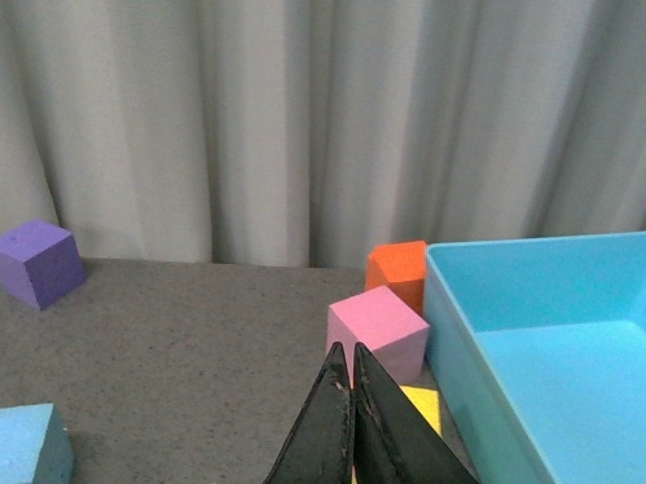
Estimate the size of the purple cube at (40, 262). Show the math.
Physical size ≈ 8.4 cm
Edges: (0, 283), (76, 245)
Size in the image = √((76 - 0)² + (283 - 245)²) = 85 px
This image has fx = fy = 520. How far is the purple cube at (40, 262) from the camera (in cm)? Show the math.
Distance = focal length × physical size / size in the image = 520 × 8.4 / 85 = 51.4 cm
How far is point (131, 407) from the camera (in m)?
0.413
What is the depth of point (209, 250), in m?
0.596
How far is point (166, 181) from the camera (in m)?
0.535
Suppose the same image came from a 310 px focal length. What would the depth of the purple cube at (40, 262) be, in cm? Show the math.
Distance = focal length × physical size / size in the image = 310 × 8.4 / 85 = 30.6 cm
